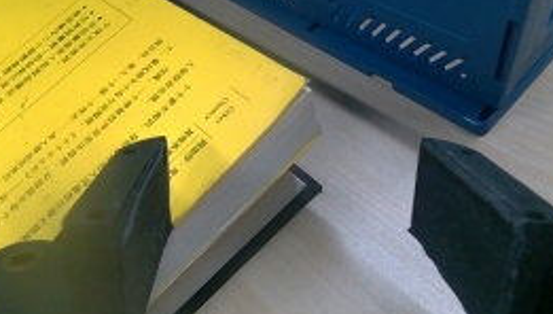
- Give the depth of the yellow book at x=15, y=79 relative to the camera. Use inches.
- 6.2 in.
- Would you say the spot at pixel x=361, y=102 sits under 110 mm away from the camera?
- nope
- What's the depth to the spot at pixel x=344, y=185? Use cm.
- The camera is 16.8 cm from the spot at pixel x=344, y=185.
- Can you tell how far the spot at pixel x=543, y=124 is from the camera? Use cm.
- It's 16.4 cm away.
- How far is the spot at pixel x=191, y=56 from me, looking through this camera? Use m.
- Its depth is about 0.142 m.
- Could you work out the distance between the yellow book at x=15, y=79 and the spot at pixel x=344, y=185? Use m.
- About 0.123 m.
